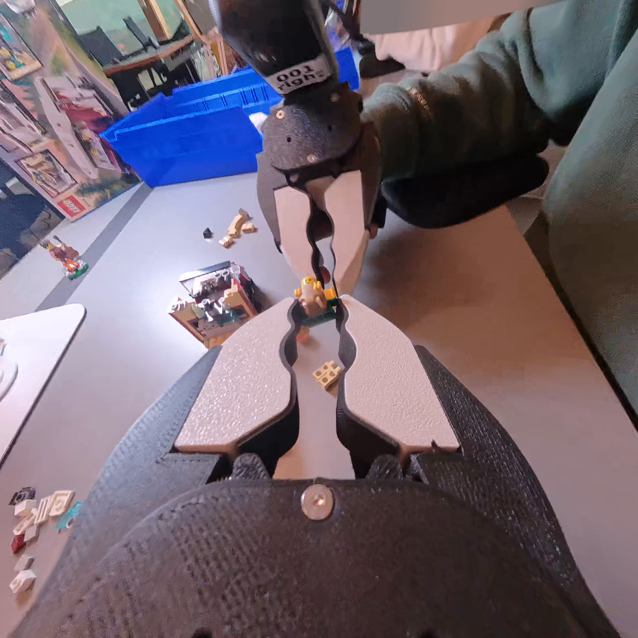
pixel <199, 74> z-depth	3345 mm
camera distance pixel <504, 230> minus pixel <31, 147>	-175 mm
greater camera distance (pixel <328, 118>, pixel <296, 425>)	pixel <328, 118>
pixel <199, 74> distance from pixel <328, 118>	4555 mm
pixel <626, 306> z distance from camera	169 mm
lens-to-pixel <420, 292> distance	250 mm
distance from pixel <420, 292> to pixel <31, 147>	664 mm
